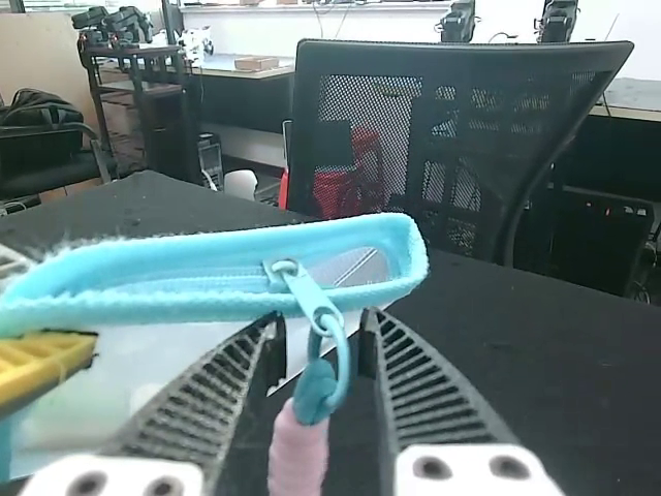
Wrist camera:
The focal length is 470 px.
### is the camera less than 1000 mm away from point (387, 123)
yes

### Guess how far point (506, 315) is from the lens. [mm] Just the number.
375

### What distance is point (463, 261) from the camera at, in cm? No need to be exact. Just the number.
44

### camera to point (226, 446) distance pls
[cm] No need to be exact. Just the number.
9

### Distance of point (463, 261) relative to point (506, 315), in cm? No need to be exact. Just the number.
8

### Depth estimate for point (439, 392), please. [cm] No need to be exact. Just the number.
10

